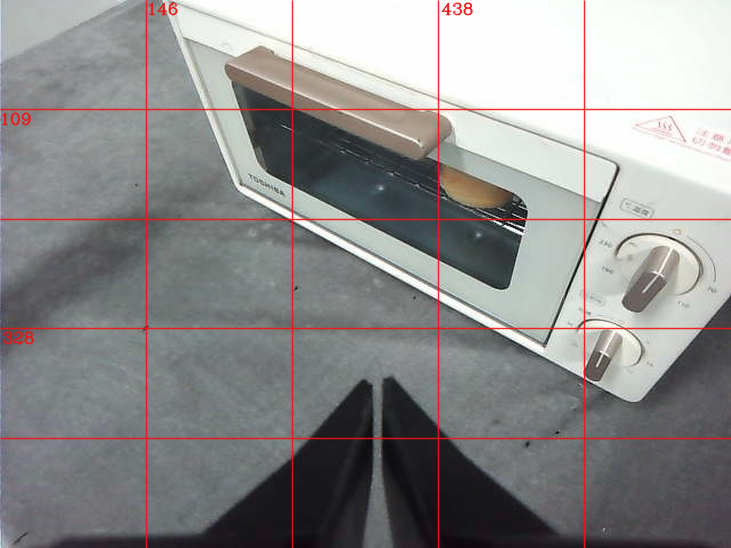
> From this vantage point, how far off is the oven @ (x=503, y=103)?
9.2 inches
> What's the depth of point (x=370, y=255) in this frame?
16.2 inches
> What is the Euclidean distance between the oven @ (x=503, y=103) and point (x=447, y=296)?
6.9 inches
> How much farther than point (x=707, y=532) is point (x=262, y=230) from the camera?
6.4 inches
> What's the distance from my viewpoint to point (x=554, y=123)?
8.9 inches
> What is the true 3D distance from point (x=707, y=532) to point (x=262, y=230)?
15.5 inches
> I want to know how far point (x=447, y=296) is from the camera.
15.0 inches
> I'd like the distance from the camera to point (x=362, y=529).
4.2 inches
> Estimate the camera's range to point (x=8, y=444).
14.3 inches
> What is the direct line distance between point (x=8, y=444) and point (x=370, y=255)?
11.5 inches
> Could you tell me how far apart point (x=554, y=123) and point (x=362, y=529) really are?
7.3 inches
